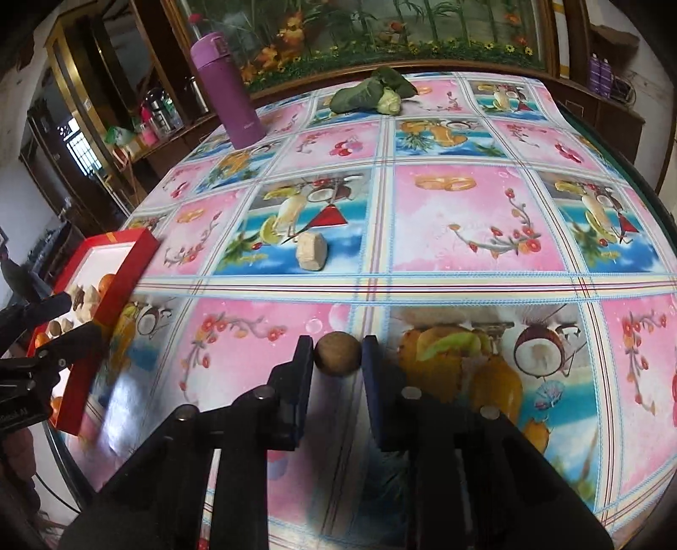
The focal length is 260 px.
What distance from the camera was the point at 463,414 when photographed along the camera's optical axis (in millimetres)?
68

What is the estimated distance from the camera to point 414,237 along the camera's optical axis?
16.4cm

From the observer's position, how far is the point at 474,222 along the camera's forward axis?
0.158 meters

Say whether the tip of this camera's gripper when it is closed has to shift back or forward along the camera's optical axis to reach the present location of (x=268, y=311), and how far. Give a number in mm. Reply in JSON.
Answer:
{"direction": "forward", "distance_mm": 28}

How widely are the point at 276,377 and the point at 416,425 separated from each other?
0.173ft

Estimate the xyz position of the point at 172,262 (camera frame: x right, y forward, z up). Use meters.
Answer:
(-0.165, 0.226, 0.017)

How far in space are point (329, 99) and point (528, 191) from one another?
1.276ft

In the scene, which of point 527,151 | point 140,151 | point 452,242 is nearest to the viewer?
point 452,242

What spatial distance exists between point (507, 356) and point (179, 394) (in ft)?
0.624

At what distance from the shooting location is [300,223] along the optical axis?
7.98 inches

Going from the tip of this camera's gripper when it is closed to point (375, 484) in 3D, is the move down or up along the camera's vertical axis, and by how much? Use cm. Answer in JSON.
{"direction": "down", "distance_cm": 5.0}

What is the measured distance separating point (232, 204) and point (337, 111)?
0.812 ft

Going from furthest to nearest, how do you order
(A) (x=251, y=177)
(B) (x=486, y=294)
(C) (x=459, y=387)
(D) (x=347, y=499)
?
(A) (x=251, y=177) > (B) (x=486, y=294) > (C) (x=459, y=387) > (D) (x=347, y=499)

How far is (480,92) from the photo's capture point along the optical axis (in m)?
0.300

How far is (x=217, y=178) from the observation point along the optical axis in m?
0.324

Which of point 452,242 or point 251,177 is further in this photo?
point 251,177

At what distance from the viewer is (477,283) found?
0.431 feet

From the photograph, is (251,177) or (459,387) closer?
(459,387)

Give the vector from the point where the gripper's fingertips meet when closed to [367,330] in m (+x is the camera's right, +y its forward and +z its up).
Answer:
(0.016, 0.004, 0.010)

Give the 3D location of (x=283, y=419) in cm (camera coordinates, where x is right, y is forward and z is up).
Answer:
(-1.6, 7.0, -4.3)

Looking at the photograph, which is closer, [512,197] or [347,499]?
[347,499]

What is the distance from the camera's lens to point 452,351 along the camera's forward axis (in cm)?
11.3

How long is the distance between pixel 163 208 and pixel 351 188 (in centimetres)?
30.3

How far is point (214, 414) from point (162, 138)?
1.803m

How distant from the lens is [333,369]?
11.3 cm

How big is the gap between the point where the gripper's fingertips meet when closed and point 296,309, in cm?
3.8

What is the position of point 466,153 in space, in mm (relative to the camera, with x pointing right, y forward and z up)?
(130, 214, 125)
